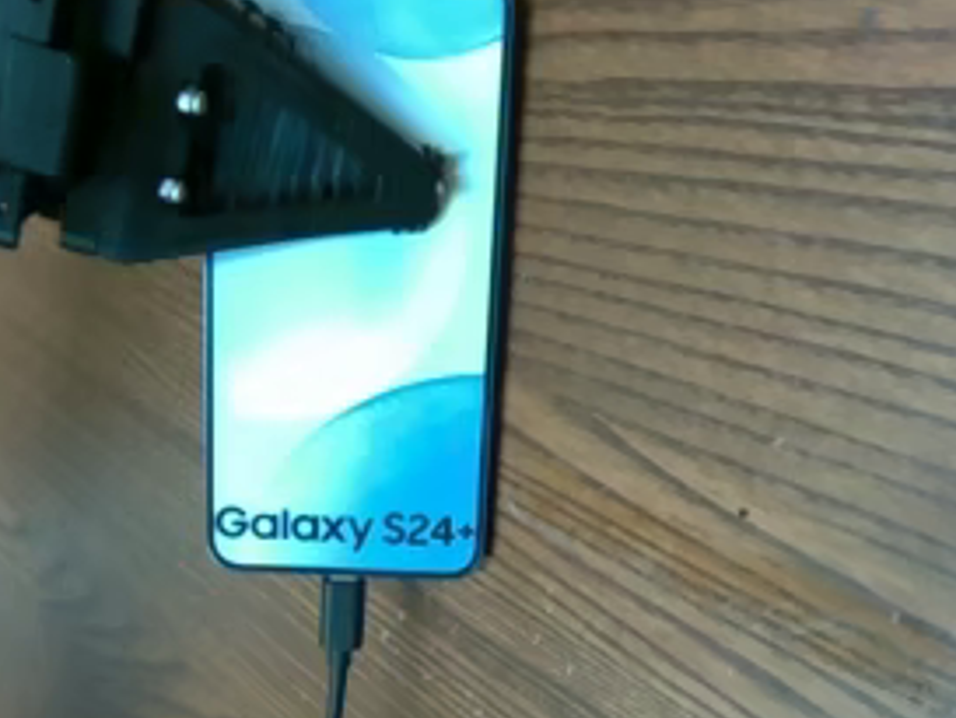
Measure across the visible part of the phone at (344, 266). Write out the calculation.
Physical size ~ 7.9 cm
Endpoints: (208, 263), (502, 270)
Apparent size = sqrt((502 - 208)**2 + (270 - 263)**2) = 294 px
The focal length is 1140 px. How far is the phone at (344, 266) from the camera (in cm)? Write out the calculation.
Distance from the camera = focal length * physical size / apparent size = 1140 * 7.9 / 294 = 30.6 cm
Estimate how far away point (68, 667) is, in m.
0.510
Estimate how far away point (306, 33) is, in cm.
28.8
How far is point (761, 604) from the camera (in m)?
0.260
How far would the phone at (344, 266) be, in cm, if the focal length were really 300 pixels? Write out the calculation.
Distance from the camera = focal length * physical size / apparent size = 300 * 7.9 / 294 = 8.1 cm
